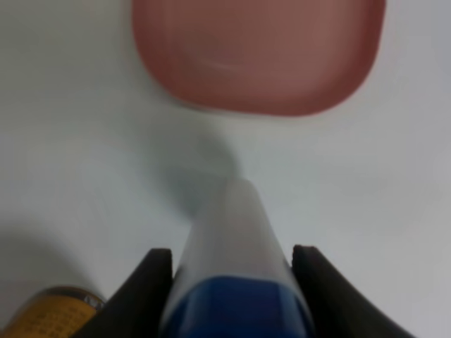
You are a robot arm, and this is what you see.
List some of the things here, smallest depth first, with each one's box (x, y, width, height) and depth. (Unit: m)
1. orange can: [0, 287, 104, 51]; 0.222 m
2. pink plastic tray: [132, 0, 253, 115]; 0.244 m

